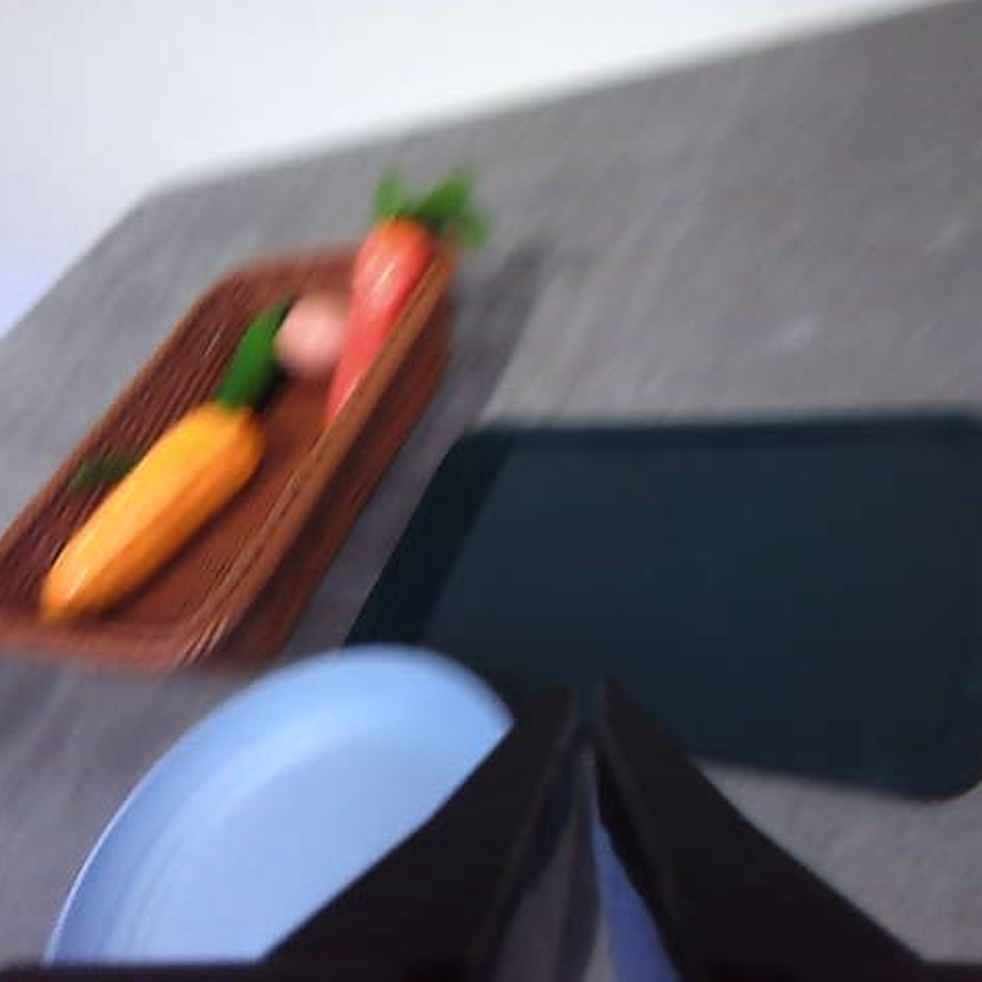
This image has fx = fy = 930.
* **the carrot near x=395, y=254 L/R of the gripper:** left
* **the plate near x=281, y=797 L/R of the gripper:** left
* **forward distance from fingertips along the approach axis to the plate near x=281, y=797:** 0.21 metres
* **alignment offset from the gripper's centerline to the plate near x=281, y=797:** left: 0.12 metres, then down: 0.19 metres
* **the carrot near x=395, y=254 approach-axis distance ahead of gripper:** 0.40 metres
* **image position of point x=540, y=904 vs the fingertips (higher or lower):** lower
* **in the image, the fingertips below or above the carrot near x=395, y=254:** below
